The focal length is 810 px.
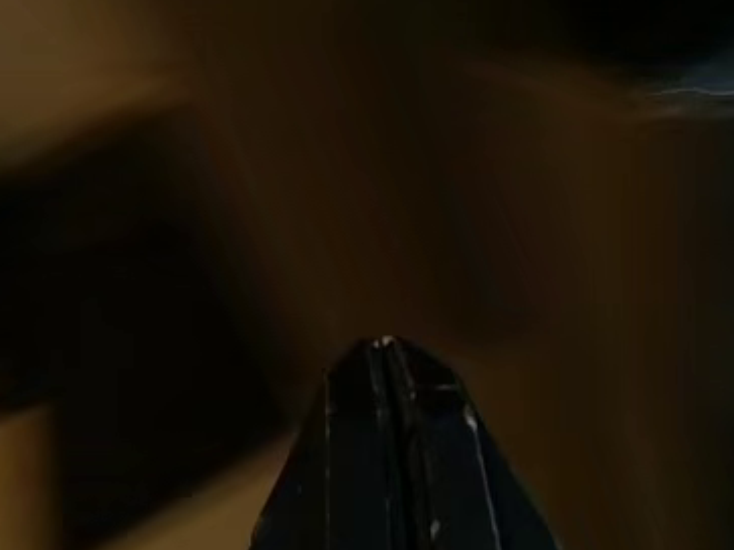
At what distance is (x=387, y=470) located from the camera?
0.268 ft

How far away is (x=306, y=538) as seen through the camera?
6.9 centimetres

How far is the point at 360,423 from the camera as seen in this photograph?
7.7 cm

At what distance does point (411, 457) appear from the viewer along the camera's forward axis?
8.6 centimetres

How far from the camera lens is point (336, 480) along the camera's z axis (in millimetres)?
74

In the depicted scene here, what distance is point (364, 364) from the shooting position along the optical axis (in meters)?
0.081

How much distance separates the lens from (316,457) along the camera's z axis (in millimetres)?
74

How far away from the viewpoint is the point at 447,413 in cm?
7.4

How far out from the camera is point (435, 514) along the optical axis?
7.4 centimetres
